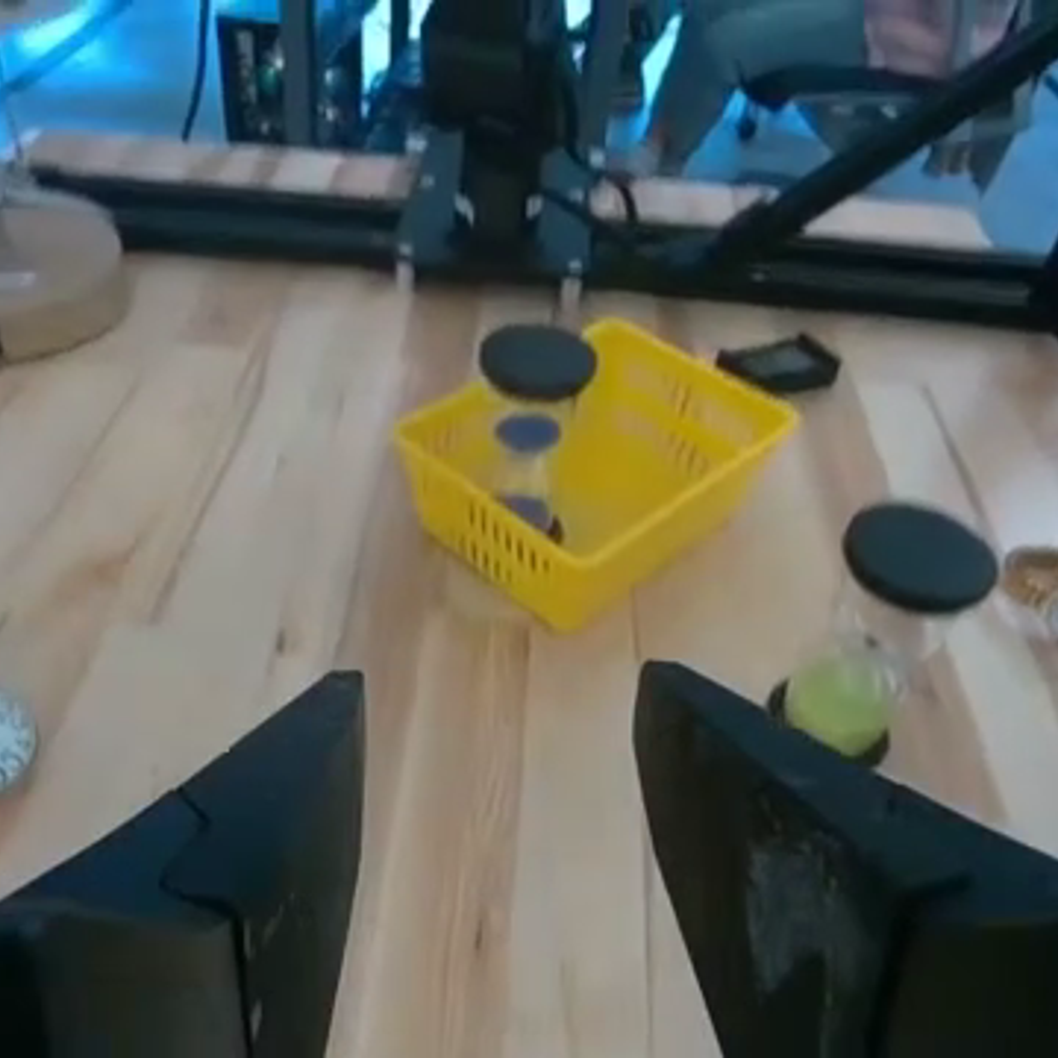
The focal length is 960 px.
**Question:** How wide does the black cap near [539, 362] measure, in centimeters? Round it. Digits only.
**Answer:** 5

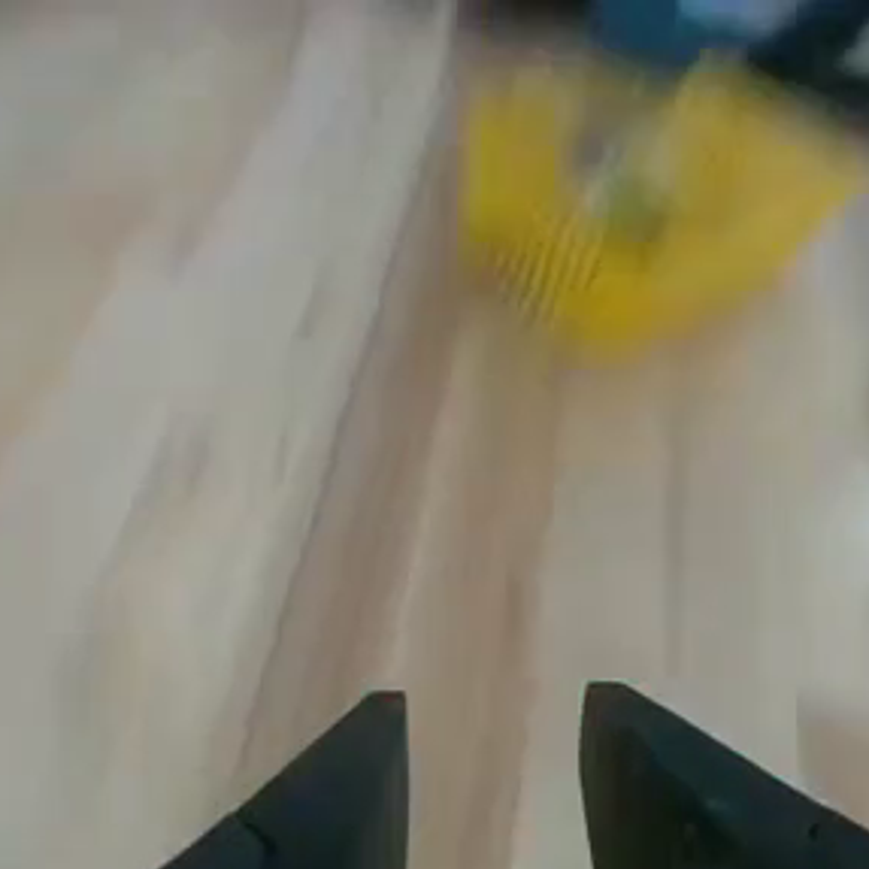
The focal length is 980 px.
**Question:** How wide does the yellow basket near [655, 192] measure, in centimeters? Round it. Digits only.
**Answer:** 9

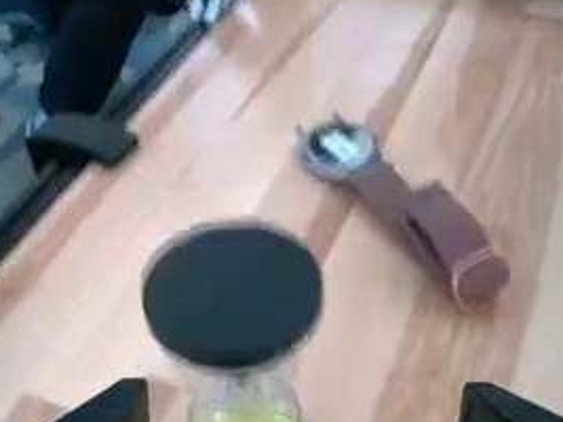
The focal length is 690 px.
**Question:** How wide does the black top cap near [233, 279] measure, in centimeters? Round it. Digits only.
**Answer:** 4

